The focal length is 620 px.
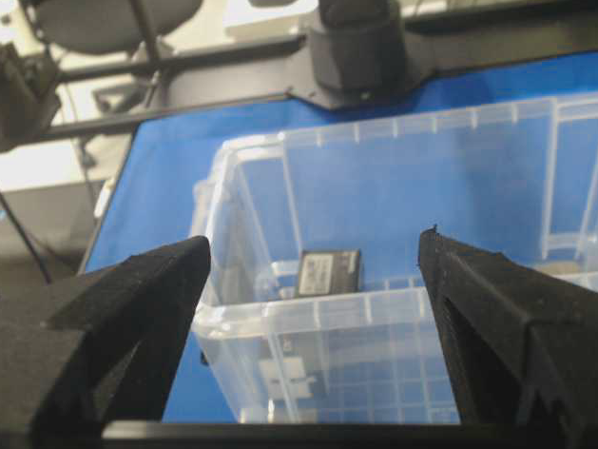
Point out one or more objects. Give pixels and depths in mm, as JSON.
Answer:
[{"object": "box", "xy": [329, 273], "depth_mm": 522}]

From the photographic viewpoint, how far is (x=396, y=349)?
0.375 meters

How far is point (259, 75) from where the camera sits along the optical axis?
863 millimetres

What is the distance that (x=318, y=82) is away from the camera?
79.0cm

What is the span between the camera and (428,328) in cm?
36.0

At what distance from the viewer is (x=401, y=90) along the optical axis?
2.443ft

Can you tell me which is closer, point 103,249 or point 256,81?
point 103,249

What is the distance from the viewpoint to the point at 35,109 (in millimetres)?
873

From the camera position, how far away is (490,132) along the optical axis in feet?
1.571

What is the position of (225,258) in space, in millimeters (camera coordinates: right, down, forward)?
(-52, 24, 440)

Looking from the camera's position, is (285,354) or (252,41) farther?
(252,41)

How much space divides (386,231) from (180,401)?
226 mm

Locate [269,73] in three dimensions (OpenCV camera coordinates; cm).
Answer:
(-4.1, -20.9, 86.0)

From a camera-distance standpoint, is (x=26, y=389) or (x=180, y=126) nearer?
(x=26, y=389)

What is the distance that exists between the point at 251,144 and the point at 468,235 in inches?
8.21

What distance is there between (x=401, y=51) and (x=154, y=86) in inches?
14.07

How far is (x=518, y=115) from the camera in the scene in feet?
1.538

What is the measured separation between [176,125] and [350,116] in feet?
0.749
